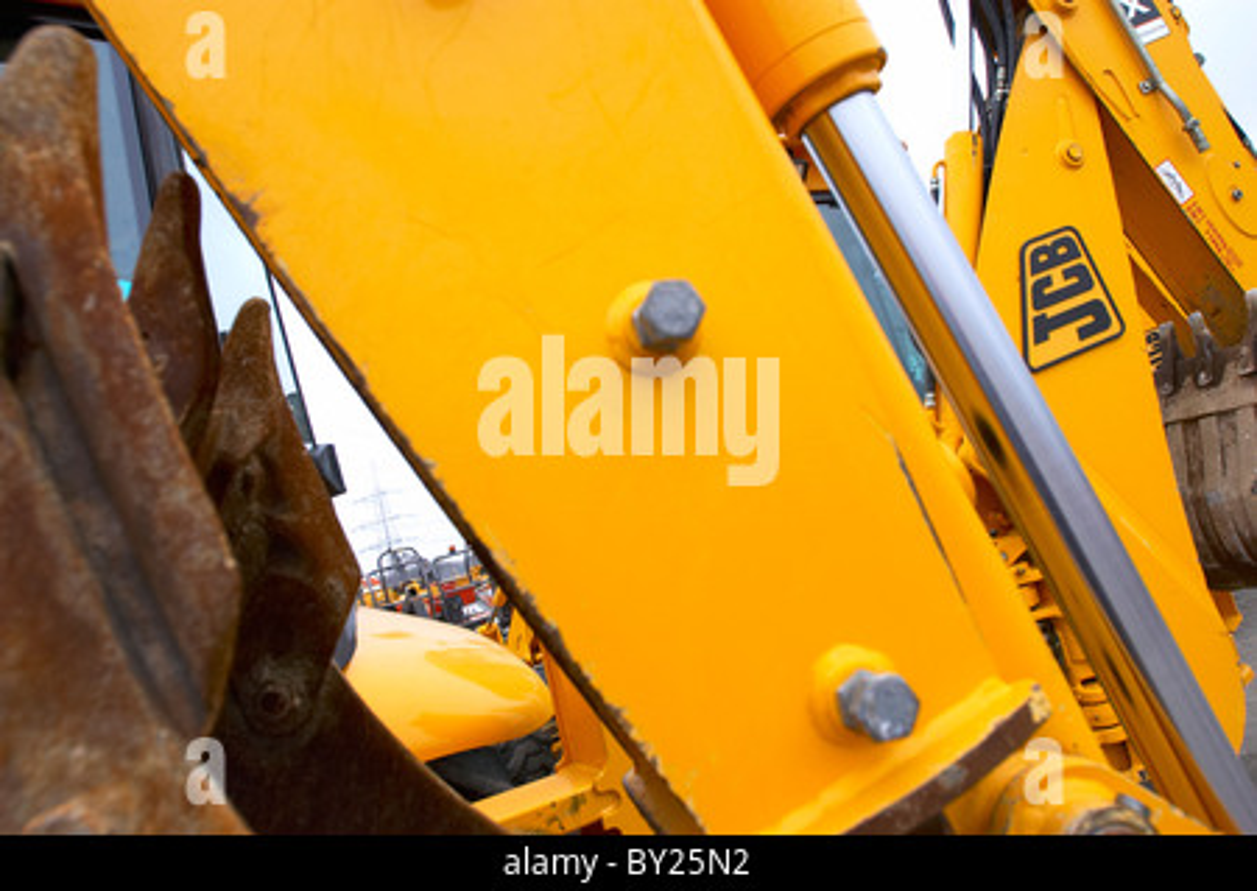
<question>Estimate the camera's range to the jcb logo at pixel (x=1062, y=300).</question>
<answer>4.9 ft</answer>
